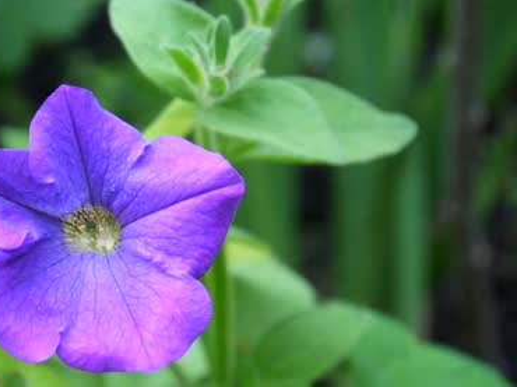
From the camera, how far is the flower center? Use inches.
Looks like 14 inches.
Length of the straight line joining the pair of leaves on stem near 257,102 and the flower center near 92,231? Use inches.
Roughly 2 inches in a straight line.
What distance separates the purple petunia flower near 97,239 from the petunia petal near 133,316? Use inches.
1 inch or so.
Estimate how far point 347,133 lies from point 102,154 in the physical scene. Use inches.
They're about 3 inches apart.
